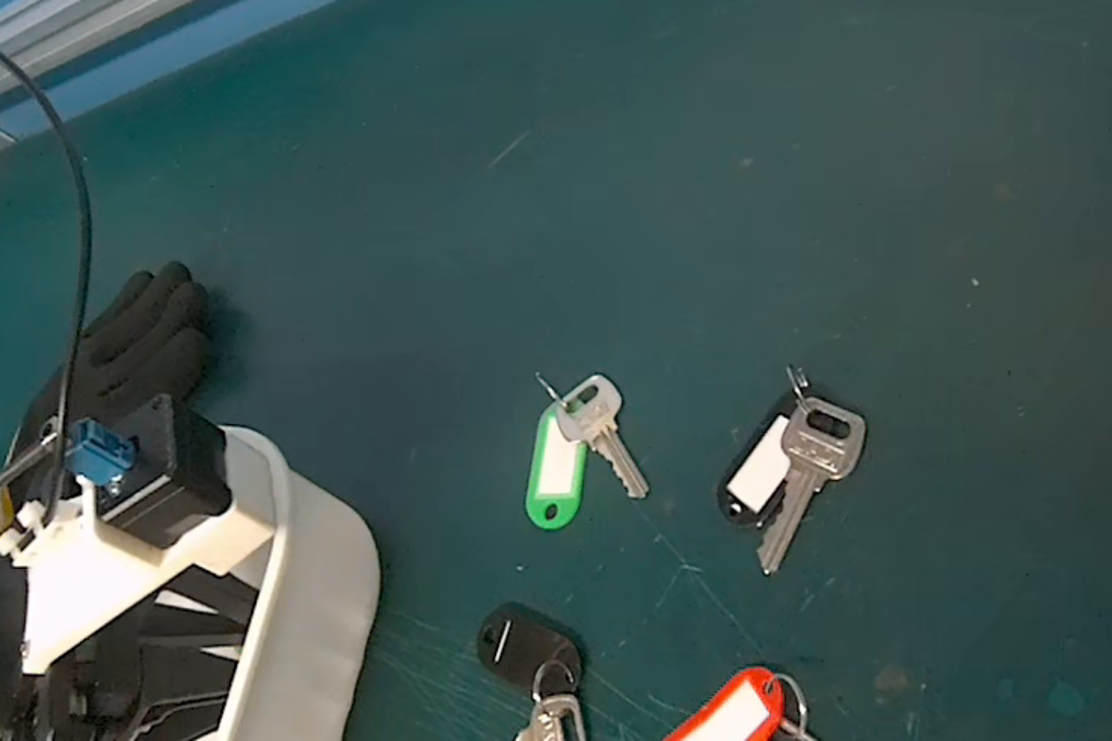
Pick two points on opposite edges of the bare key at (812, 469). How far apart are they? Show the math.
Actual size ≈ 5.1 cm
Opposite edges: (781, 564), (834, 405)
Size in the image = √((834 - 781)² + (564 - 405)²) = 168 px
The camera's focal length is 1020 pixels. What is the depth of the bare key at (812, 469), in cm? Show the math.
Distance from the camera = focal length × actual size / size in the image = 1020 × 5.1 / 168 = 31.0 cm
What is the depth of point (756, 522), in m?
0.329
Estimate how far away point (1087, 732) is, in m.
0.259
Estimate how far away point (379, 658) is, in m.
0.407
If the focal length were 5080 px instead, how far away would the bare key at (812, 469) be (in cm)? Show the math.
Distance from the camera = focal length × actual size / size in the image = 5080 × 5.1 / 168 = 154.2 cm
